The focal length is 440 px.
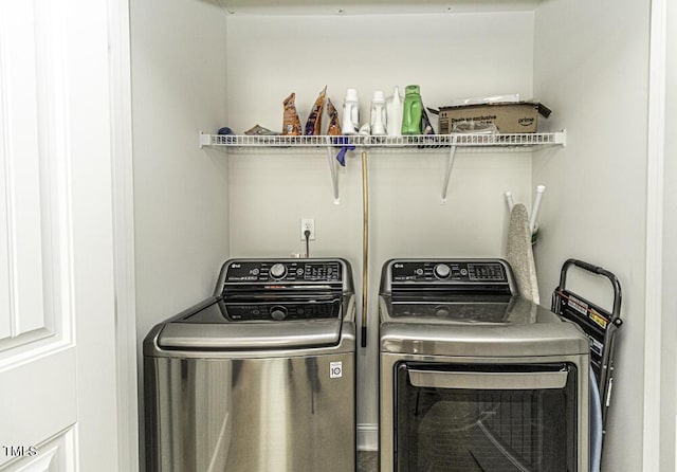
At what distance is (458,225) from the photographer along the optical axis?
6.72ft

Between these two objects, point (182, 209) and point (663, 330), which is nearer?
point (663, 330)

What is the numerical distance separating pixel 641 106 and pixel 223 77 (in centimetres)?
162

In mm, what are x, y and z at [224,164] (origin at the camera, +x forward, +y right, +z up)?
(2018, -525, 330)

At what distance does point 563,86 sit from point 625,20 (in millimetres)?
403

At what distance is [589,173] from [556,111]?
38 cm

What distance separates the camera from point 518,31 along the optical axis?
200 centimetres

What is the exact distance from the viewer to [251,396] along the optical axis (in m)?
1.25

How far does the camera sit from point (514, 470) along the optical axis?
50.0 inches

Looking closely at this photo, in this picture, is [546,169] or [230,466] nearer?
[230,466]

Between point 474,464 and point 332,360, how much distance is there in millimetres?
513

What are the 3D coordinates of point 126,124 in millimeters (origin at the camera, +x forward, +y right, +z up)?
(1178, -571, 301)

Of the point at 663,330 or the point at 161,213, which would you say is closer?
the point at 663,330

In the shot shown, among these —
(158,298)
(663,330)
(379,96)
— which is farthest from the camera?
(379,96)

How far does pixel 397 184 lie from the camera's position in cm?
206

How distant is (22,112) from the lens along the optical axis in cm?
78

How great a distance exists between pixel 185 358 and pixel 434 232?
1.25 m

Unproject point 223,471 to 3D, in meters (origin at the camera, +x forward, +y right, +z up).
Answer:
(1.26, -0.33, -0.68)

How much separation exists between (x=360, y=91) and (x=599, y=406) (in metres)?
1.54

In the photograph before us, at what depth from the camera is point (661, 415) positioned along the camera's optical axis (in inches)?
46.1

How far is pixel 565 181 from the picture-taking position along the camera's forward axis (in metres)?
1.71

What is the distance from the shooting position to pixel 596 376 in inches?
54.3

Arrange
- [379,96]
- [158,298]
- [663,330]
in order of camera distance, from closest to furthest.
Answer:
[663,330]
[158,298]
[379,96]
